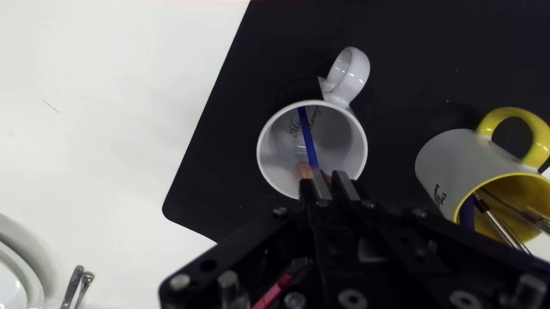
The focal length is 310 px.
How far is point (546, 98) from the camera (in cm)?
31.1
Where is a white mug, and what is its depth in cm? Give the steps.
Pixel: (462, 164)
Endpoints: (416, 174), (539, 174)
Size in the image = 539 - 416 = 123 px
Actual size ≈ 11.2 cm
Depth = focal length * actual size / size in the image = 310 * 11.2 / 123 = 28.2 cm
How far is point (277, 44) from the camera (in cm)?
31.1
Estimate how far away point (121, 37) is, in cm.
32.3
